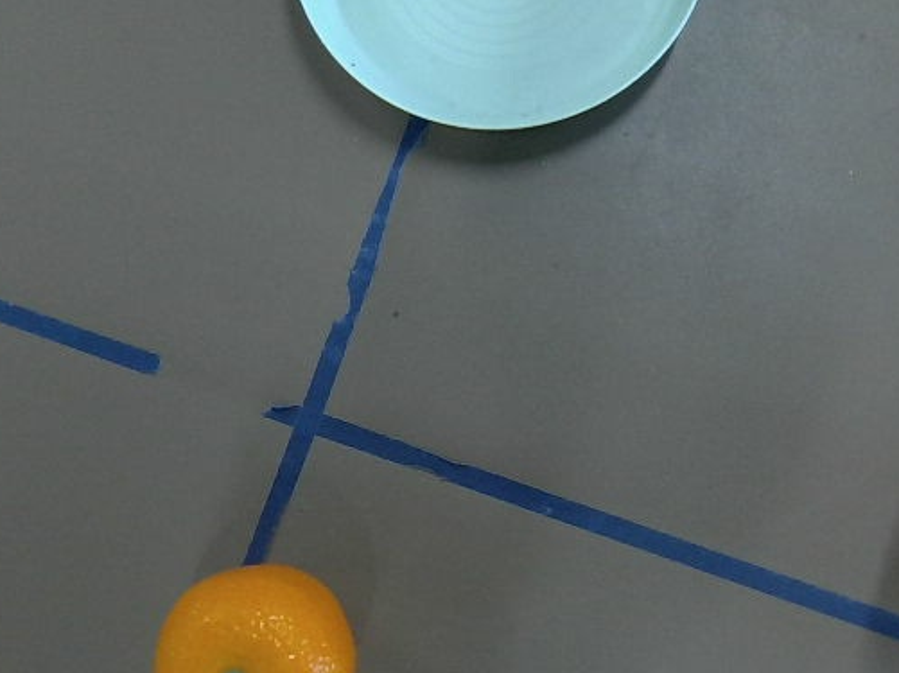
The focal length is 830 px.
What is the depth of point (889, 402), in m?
0.352
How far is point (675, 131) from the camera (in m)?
0.367
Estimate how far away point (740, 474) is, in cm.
35.3
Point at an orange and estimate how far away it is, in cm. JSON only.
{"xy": [257, 643], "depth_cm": 30.2}
